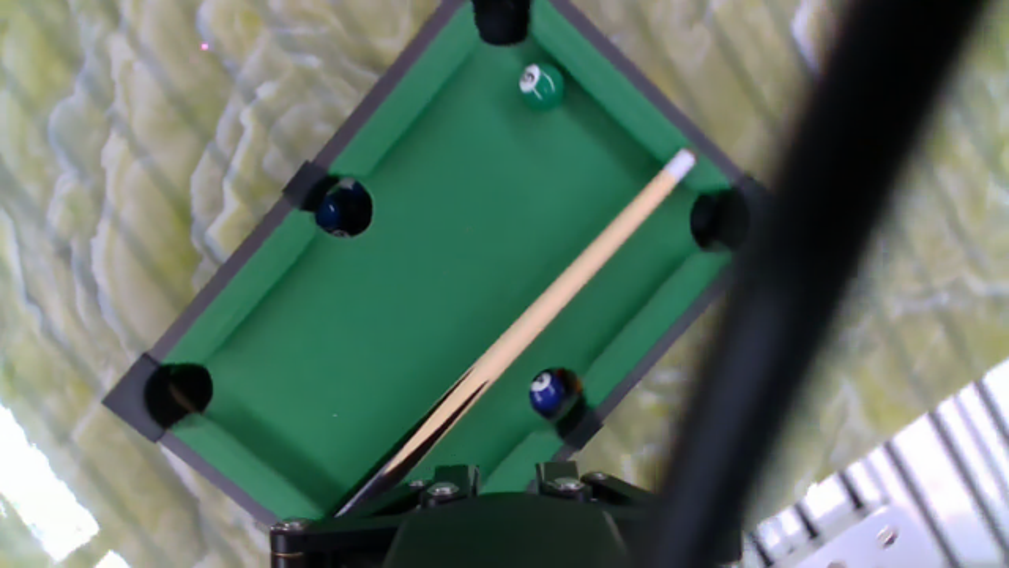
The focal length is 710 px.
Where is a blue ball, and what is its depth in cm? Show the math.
Pixel: (547, 393)
Opposite edges: (534, 380), (562, 408)
Span in pixels = √((562 − 534)² + (408 − 380)²) = 40 px
True span ≈ 2.6 cm
Distance = focal length × true span / span in pixels = 710 × 2.6 / 40 = 46.1 cm
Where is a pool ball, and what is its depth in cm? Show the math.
Pixel: (541, 84)
Opposite edges: (541, 65), (541, 109)
Span in pixels = 109 − 65 = 44 px
True span ≈ 2.5 cm
Distance = focal length × true span / span in pixels = 710 × 2.5 / 44 = 40.3 cm
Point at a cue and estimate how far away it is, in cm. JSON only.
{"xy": [555, 298], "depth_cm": 41.5}
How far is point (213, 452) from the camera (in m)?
0.426
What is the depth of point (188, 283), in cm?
48.2
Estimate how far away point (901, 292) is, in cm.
51.2
